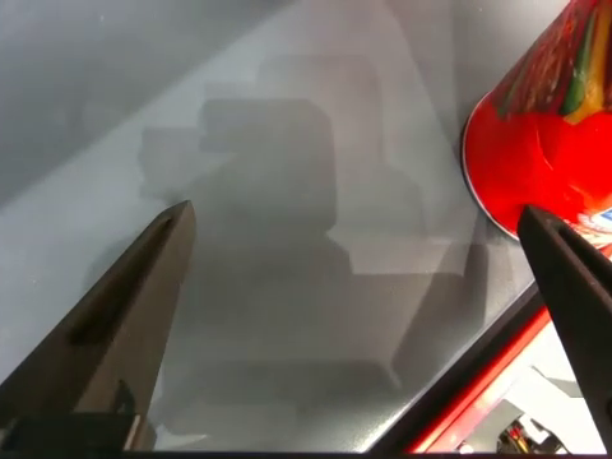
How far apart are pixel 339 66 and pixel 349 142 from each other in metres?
0.031

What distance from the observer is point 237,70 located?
0.518 ft

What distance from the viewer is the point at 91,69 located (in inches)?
6.26

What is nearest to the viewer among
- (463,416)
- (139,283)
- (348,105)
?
(139,283)

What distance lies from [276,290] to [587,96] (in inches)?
3.92

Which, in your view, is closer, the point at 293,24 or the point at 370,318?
the point at 370,318

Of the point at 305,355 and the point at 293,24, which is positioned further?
the point at 293,24

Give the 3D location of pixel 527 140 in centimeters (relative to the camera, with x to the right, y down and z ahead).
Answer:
(6.0, -2.4, 11.0)

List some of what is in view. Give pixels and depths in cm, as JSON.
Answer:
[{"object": "can", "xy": [610, 115], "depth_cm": 8.4}]

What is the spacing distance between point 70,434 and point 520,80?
128mm

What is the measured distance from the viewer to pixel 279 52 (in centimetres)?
16.0

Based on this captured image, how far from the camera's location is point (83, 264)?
0.465 ft

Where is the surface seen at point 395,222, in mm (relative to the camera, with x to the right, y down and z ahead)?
(31, -2, 143)

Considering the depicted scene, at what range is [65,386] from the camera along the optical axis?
0.235 feet

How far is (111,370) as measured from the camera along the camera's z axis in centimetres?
8.0

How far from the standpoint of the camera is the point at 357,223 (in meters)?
0.143

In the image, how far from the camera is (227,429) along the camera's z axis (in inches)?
5.04

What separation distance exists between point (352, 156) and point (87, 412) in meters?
0.111
